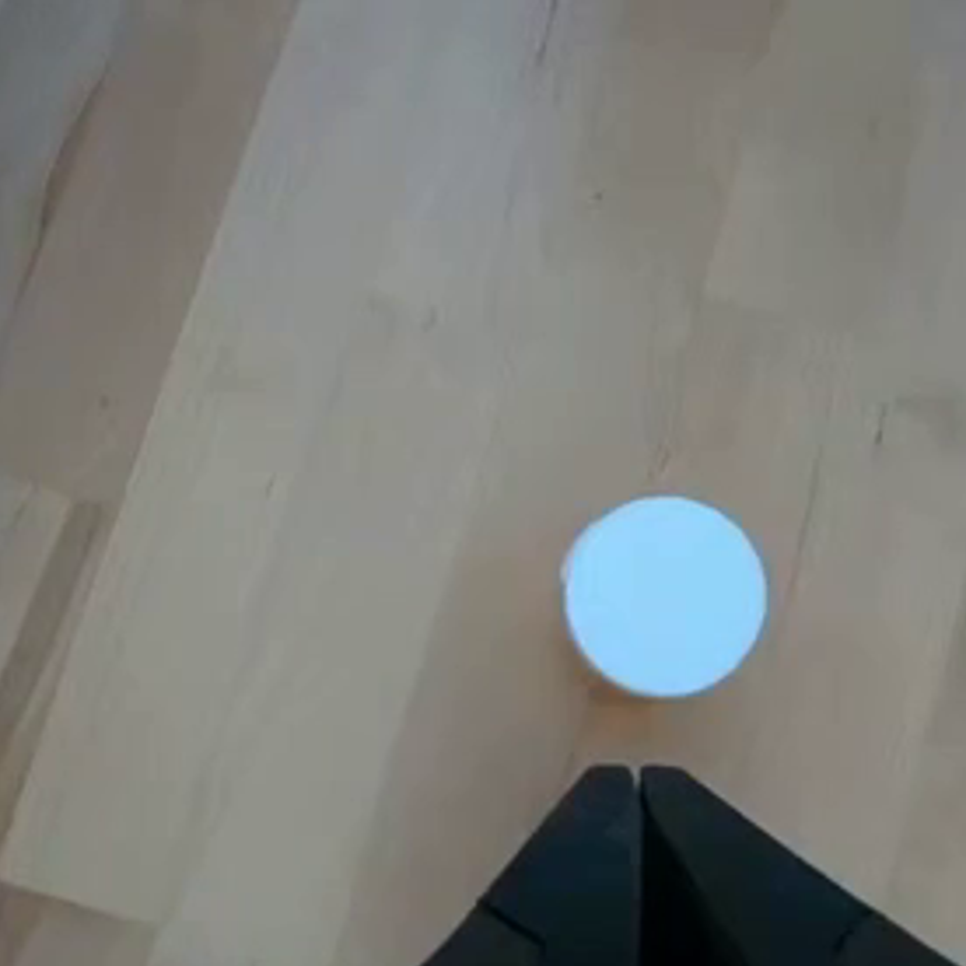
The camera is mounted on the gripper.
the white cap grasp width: 4.5 cm
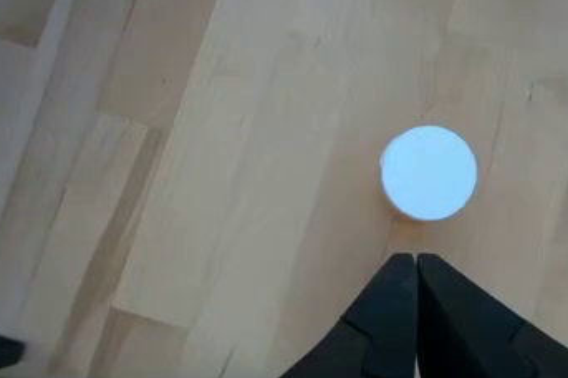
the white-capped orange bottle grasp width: 4.6 cm
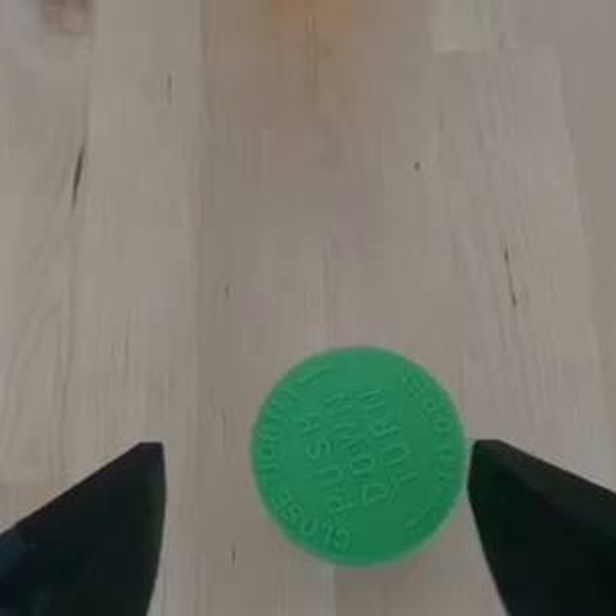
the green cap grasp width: 4.2 cm
